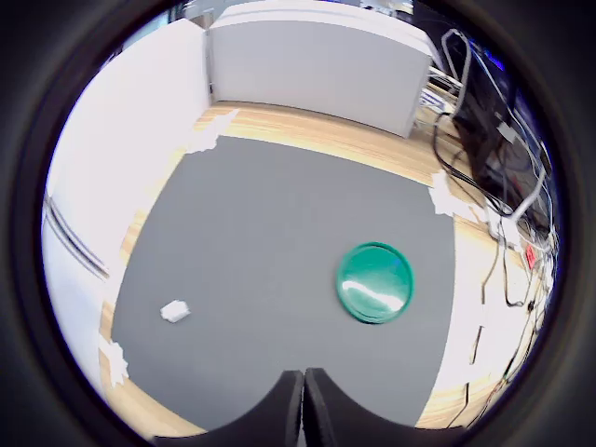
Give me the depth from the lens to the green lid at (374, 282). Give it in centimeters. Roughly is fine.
26 centimeters
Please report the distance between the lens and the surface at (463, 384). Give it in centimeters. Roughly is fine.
19 centimeters
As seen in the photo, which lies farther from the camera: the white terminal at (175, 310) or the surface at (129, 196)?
The surface at (129, 196)
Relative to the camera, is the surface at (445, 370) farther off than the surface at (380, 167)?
No
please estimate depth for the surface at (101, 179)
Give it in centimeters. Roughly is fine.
19 centimeters
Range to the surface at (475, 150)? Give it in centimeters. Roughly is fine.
33 centimeters
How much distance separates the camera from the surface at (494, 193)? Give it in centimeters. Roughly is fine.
33 centimeters
